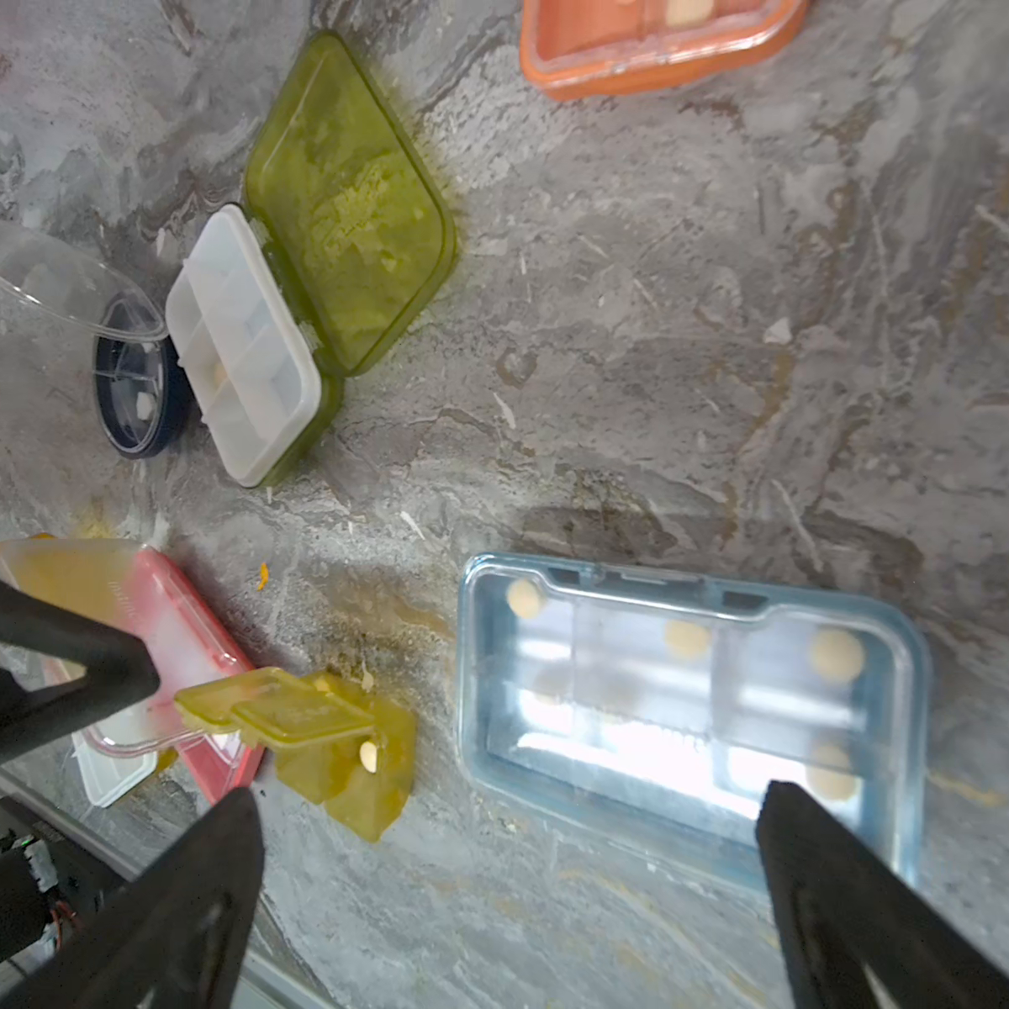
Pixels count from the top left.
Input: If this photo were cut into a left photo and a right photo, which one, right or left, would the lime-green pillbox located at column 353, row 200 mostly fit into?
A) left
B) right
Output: A
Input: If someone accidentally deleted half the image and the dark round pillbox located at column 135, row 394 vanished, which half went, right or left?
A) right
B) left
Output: B
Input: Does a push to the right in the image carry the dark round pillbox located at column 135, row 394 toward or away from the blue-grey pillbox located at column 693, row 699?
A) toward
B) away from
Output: A
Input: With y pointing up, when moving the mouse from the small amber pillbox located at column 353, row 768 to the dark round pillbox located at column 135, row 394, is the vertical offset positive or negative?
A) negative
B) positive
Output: B
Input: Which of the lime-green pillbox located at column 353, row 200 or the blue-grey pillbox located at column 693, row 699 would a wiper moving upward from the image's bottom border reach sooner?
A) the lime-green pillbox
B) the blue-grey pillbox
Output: B
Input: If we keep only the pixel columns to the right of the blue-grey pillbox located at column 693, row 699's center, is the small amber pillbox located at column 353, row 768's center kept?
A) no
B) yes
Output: A
